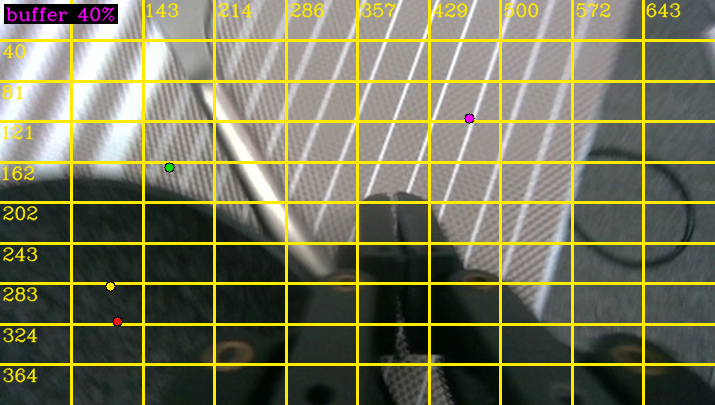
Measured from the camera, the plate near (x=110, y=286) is eleven centimetres away.
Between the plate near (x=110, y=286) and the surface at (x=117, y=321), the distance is one centimetre.
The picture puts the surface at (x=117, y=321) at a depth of eleven centimetres.
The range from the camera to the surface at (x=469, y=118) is thirteen centimetres.
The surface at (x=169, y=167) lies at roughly thirteen centimetres from the camera.
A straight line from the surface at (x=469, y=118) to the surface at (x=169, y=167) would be eleven centimetres long.
